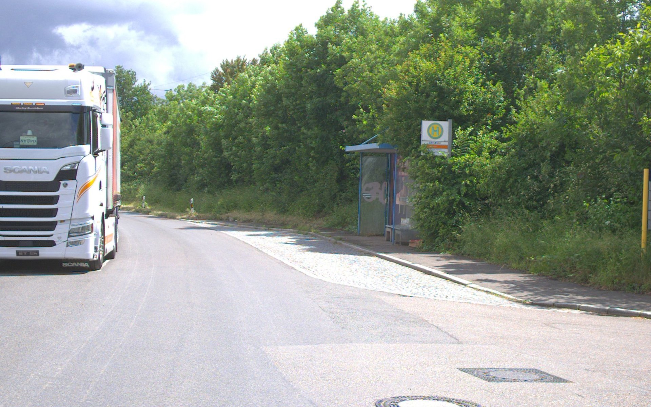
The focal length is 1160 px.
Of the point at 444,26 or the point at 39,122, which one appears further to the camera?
the point at 444,26

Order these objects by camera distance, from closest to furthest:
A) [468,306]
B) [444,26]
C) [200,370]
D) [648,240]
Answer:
[200,370] < [468,306] < [648,240] < [444,26]

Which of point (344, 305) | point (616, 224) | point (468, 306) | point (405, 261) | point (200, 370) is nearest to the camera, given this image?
point (200, 370)

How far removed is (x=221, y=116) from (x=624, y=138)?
142 ft

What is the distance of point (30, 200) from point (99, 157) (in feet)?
4.92

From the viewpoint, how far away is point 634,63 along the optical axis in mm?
21904

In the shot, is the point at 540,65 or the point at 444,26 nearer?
the point at 540,65

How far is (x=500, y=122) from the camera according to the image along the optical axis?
31.0 metres

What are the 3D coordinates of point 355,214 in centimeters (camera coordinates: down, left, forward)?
(57, -121, 4394)

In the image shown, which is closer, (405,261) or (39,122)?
(39,122)

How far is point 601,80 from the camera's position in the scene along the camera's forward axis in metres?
23.0

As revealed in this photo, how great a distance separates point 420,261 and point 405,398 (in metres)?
17.6

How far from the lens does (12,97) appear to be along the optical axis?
847 inches

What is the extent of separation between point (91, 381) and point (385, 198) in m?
28.1

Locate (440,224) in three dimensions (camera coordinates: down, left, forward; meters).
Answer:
(0.64, -3.05, 30.09)

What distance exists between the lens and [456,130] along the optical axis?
3060 cm

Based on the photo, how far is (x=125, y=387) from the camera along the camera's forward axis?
365 inches

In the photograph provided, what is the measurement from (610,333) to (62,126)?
12921 millimetres

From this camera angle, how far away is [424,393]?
357 inches

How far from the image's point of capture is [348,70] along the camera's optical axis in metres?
41.5

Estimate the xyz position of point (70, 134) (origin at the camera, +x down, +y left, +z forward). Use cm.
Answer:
(-130, 508, 2337)

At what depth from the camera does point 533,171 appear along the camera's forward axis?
28.2 m

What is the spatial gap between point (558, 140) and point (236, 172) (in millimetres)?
41428
